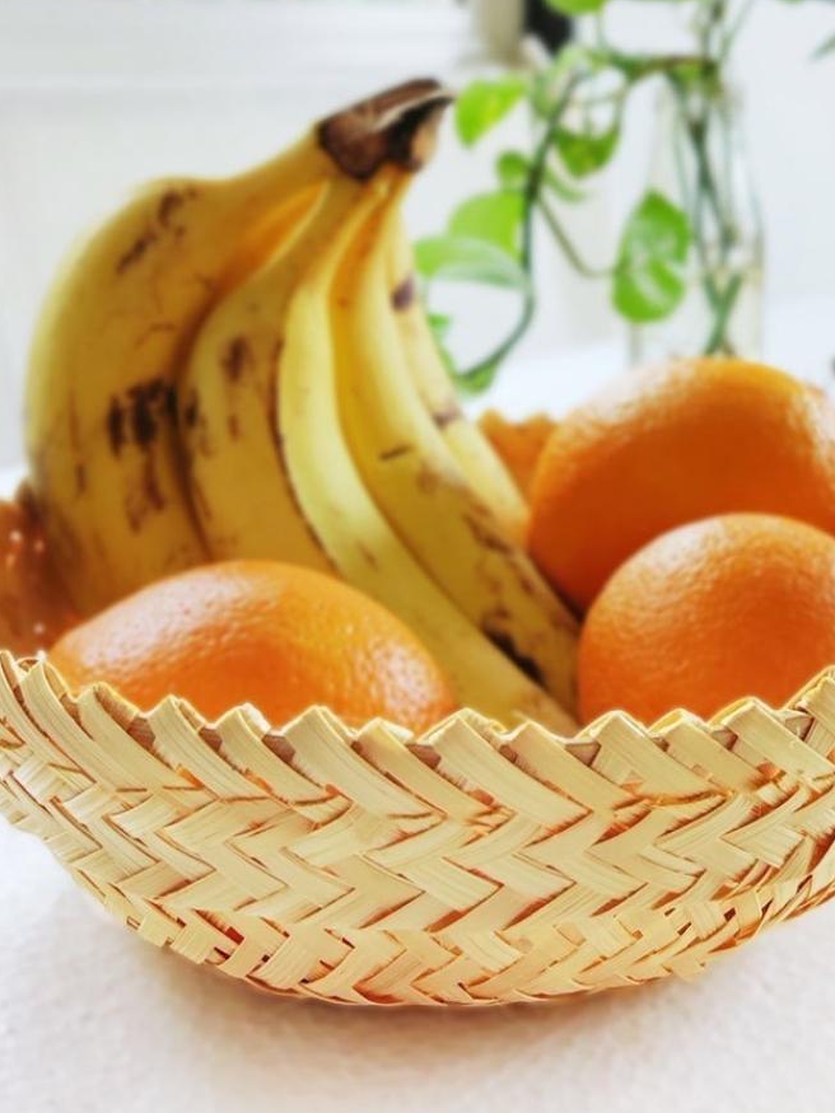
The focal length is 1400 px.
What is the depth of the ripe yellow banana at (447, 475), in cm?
53.6
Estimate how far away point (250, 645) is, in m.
0.358
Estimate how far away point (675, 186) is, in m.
0.878
